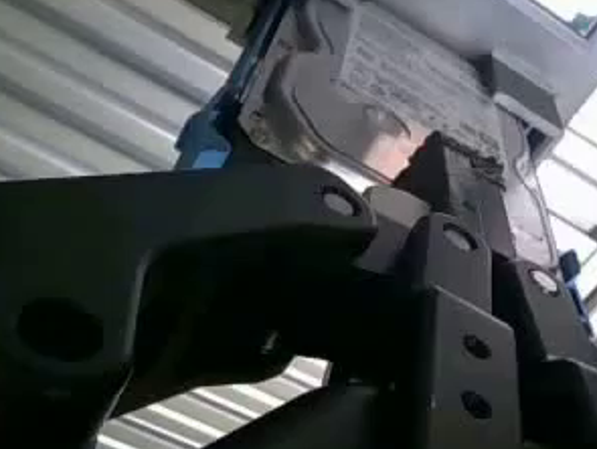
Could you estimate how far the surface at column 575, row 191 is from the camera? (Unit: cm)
Around 35.5 cm
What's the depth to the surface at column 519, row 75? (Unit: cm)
Around 31.1 cm
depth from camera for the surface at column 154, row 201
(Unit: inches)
Around 3.8 in
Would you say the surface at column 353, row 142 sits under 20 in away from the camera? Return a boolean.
True
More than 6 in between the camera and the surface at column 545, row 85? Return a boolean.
True
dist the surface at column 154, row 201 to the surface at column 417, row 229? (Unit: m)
Around 0.044 m
